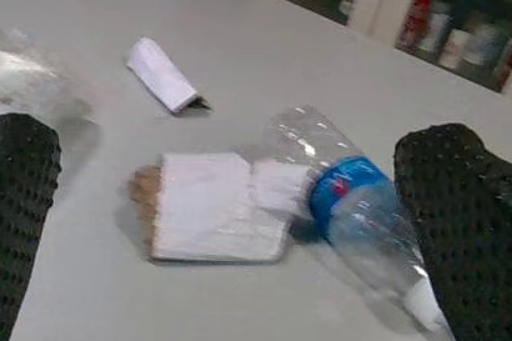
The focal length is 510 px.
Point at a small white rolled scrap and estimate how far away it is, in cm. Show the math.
Pixel: (159, 74)
Endpoints: (149, 93), (178, 69)
Size in the image = sqrt((178 - 149)^2 + (93 - 69)^2) = 38 px
True size ≈ 3.1 cm
Distance from the camera = focal length * true size / size in the image = 510 * 3.1 / 38 = 41.6 cm
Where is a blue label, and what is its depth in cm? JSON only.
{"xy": [354, 197], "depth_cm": 26.1}
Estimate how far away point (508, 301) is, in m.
0.069
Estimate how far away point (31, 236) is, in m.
0.085
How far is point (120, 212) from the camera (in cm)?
28.6
